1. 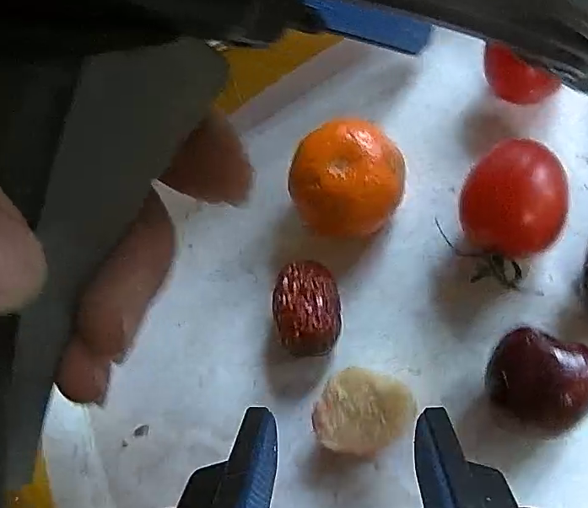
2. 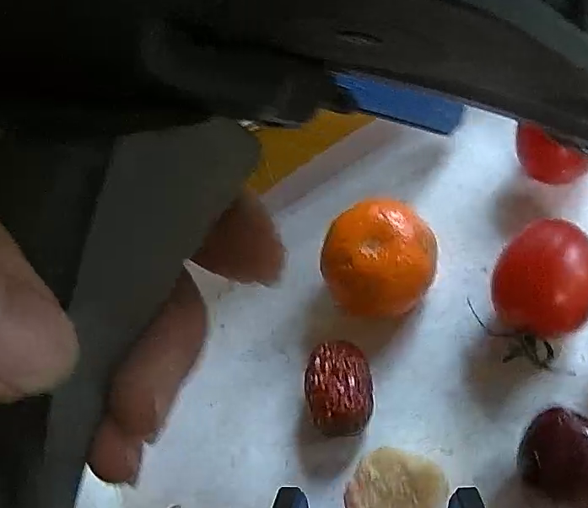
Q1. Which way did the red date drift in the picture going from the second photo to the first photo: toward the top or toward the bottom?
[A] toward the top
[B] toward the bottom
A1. A

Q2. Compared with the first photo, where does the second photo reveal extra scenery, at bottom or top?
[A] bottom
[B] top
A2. B

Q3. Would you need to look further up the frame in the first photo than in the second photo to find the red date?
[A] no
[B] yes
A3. B

